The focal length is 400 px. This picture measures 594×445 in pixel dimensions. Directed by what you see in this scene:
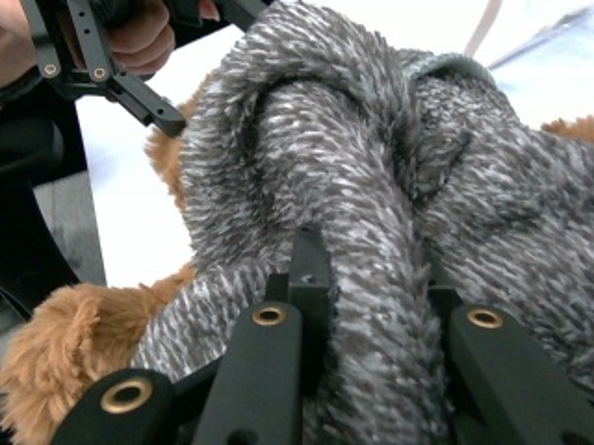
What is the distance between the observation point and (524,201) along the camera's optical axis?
0.098m

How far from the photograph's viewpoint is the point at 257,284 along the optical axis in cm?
9.7

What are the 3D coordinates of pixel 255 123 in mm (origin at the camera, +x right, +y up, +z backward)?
(-11, 26, -105)

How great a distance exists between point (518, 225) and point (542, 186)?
1.1 centimetres

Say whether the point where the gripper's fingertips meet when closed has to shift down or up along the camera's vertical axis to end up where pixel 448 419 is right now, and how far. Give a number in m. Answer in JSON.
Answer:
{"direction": "down", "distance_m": 0.026}

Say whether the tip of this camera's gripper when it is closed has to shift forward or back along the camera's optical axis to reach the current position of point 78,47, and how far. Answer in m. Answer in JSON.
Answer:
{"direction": "forward", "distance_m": 0.091}

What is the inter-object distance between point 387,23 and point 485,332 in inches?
15.93

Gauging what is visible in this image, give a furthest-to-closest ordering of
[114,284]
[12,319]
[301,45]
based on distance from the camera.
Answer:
[12,319], [114,284], [301,45]

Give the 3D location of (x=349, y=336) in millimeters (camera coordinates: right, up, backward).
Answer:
(10, -21, -73)

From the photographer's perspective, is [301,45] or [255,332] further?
[301,45]

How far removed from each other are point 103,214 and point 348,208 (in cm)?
29.6

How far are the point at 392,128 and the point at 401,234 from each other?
32 millimetres

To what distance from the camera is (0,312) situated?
1285mm

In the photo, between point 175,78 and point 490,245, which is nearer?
point 490,245

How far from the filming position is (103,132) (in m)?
0.408

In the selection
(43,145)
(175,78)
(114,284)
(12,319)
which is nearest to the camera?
(114,284)

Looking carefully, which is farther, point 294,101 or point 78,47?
point 78,47

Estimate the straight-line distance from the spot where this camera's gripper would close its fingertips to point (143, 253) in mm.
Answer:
218

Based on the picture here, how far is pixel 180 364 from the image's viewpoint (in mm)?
90

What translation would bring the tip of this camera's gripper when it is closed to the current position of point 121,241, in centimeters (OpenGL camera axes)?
(-14.4, -0.6, -19.3)

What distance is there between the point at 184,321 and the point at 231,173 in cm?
3.9

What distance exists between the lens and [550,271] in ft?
0.302

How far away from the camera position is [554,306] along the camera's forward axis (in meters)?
0.090

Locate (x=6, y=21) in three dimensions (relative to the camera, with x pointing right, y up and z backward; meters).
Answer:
(-0.177, 0.123, -0.252)

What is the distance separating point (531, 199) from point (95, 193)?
1.122 feet

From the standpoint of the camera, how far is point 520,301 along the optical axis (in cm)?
9.2

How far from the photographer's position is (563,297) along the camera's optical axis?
0.295 feet
